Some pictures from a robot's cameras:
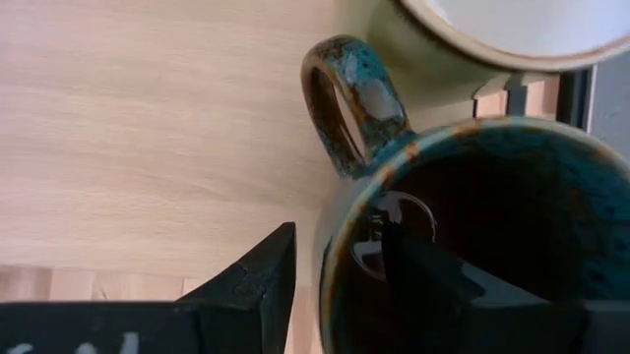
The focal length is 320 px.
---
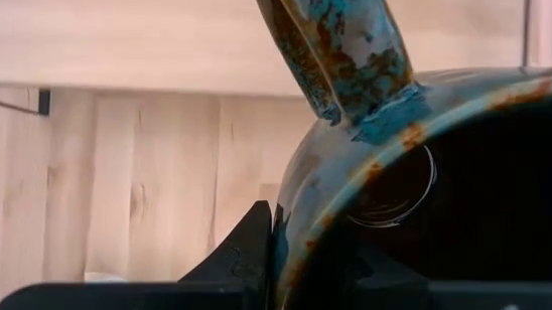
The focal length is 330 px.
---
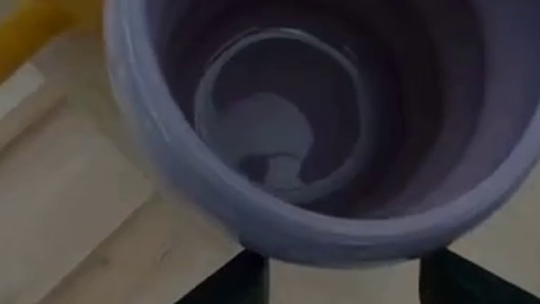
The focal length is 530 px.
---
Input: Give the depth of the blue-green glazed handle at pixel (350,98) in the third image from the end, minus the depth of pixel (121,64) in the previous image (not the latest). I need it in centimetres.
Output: -11.0
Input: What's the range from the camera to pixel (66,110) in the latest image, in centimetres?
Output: 32.7
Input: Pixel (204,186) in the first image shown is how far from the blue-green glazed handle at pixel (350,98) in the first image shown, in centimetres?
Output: 12.6
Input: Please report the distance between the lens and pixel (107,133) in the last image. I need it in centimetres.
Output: 32.8
